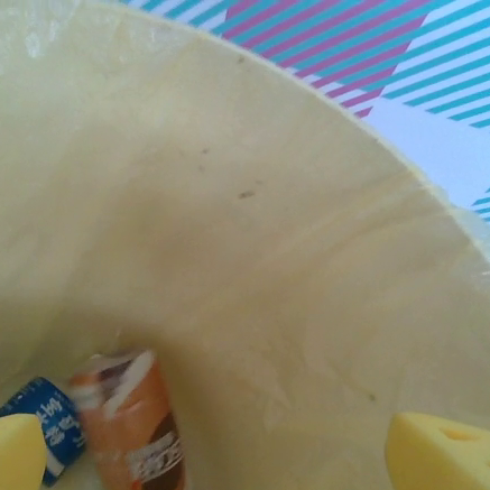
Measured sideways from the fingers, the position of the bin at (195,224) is 8 mm left.
